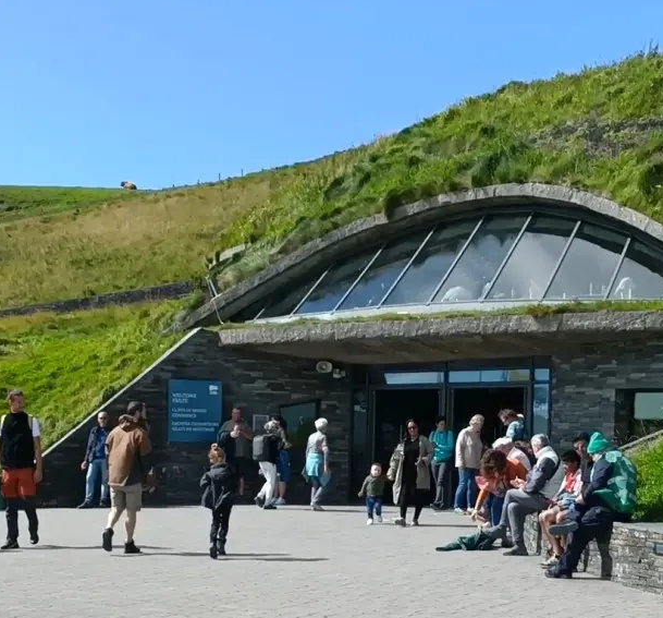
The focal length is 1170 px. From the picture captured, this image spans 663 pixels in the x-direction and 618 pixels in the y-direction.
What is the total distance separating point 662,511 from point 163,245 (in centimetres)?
3855

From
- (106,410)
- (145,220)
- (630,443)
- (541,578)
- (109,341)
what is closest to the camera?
(541,578)

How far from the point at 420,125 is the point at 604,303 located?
11.9 meters

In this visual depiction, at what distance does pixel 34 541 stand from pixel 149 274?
29.8 metres

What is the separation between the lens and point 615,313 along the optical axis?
17.3m

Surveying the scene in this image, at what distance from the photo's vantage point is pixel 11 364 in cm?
2541

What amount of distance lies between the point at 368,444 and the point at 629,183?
695 centimetres

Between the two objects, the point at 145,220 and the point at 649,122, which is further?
the point at 145,220

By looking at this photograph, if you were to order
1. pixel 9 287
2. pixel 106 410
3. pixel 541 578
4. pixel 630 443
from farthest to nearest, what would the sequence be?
1. pixel 9 287
2. pixel 106 410
3. pixel 630 443
4. pixel 541 578

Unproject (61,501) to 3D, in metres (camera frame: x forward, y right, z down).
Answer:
(19.91, -4.58, 3.27)

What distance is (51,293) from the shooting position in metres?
40.8

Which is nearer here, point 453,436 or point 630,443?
point 630,443

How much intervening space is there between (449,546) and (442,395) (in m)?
8.35

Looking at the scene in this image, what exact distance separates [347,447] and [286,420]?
1.30 metres

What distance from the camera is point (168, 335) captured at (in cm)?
2287

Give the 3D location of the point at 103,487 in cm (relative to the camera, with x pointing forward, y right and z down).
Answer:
(1944, -377, 296)

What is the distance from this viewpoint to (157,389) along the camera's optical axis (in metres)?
21.0

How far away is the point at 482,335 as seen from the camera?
18501mm

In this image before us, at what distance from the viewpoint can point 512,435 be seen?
52.1 ft

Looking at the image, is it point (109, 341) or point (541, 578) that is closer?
point (541, 578)

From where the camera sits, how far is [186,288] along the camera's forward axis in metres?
35.0

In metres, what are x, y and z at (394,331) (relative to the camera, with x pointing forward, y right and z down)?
(19.37, 1.05, 0.38)

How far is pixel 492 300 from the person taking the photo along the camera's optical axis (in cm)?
1980
